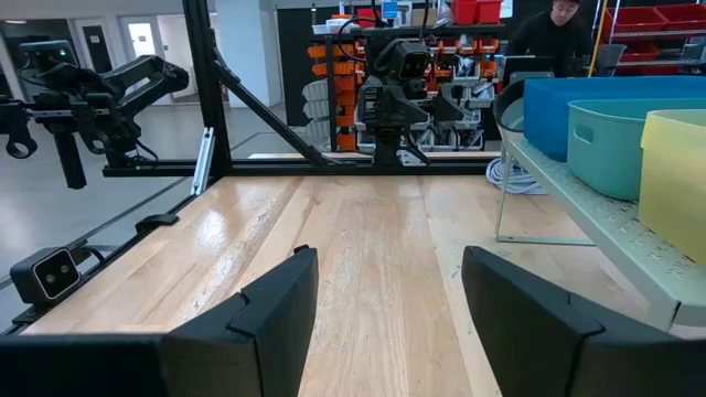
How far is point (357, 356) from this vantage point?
0.307 m

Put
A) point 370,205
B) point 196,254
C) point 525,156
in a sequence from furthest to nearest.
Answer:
point 370,205 > point 196,254 > point 525,156

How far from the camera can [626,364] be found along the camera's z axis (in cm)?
4.9

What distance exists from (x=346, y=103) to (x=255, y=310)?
2.804m

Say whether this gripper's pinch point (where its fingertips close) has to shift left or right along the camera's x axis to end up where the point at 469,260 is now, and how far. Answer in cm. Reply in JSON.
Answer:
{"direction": "right", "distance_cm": 2.2}

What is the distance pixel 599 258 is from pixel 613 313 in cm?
45.0

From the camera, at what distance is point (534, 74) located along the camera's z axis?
207.1 cm

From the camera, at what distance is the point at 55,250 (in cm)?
38.6

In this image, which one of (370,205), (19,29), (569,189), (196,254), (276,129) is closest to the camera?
(569,189)

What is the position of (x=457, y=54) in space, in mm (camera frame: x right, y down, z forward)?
(626, -887, 2156)

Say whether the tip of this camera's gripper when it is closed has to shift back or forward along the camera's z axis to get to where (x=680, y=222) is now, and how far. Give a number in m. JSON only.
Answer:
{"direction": "forward", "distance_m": 0.079}

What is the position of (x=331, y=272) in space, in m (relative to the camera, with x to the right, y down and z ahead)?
(-0.027, 0.086, 0.425)

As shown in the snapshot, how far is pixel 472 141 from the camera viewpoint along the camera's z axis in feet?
7.604

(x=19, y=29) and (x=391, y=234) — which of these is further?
(x=19, y=29)

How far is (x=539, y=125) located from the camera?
1.265ft

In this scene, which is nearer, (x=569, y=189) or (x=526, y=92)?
(x=569, y=189)

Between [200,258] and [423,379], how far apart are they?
0.321 m

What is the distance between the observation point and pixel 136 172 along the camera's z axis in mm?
798

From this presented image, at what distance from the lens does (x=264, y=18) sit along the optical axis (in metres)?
4.756

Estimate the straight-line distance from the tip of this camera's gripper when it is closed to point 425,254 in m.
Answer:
0.362

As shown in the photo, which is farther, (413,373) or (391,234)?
(391,234)

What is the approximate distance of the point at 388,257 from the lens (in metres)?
0.456

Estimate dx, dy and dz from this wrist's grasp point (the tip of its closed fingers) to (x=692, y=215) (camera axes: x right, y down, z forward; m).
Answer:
(0.161, -0.011, 0.069)

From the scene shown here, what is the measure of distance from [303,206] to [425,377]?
0.388 meters

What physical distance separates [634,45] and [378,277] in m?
5.257

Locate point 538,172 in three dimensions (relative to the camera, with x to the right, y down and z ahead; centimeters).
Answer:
(17.4, -2.6, 33.4)

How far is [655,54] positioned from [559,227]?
16.847 feet
